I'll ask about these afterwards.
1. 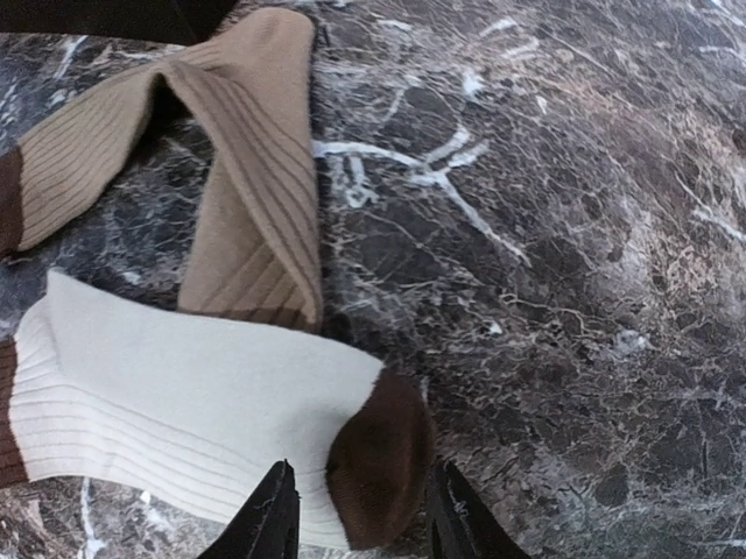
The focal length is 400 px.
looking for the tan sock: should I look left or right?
Left.

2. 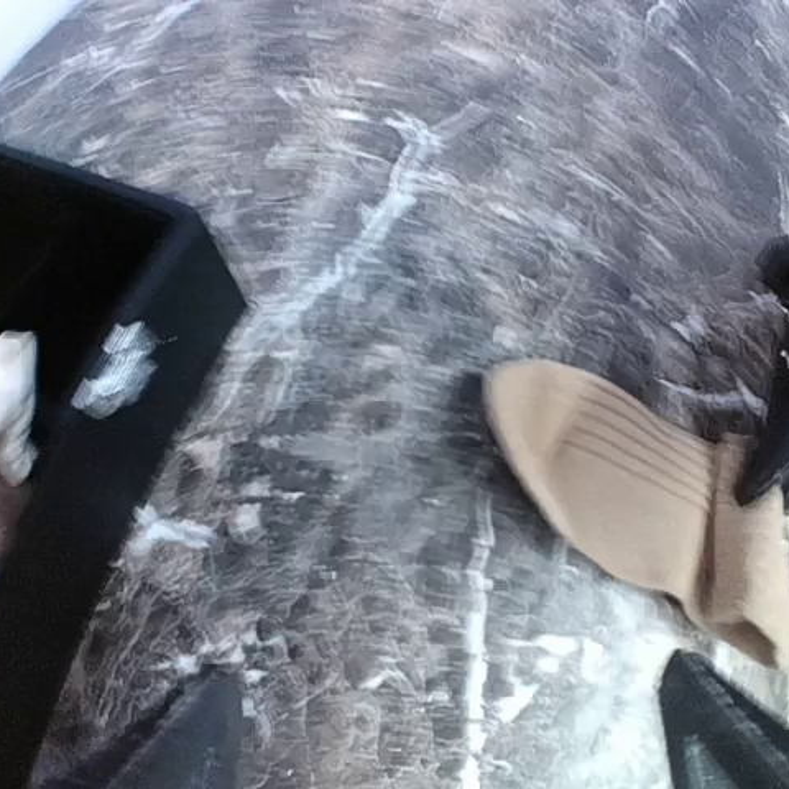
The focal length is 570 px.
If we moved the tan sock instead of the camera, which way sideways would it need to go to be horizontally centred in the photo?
Left.

